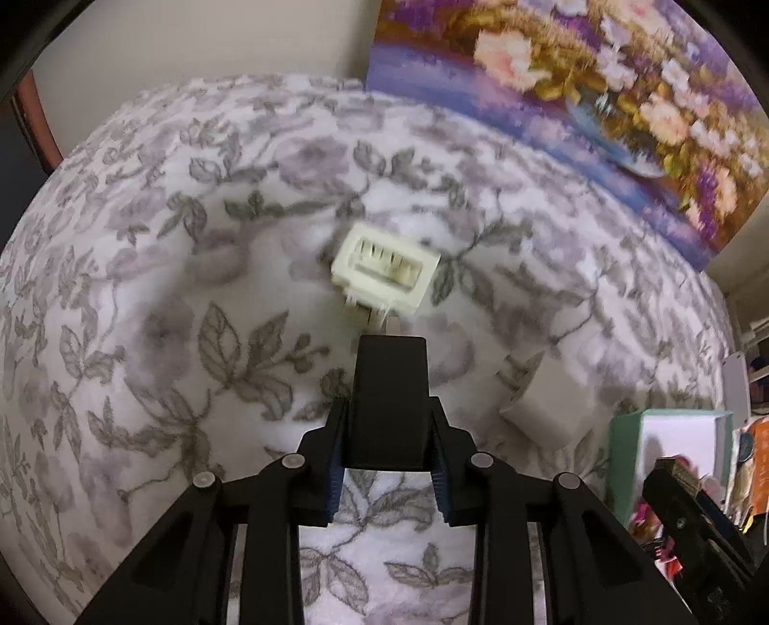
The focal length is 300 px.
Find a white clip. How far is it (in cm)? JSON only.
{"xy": [384, 271], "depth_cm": 15.3}
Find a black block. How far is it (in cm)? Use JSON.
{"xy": [387, 399], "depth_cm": 10.1}
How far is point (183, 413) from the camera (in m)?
0.131
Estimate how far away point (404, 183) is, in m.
0.207
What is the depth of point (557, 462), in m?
0.148
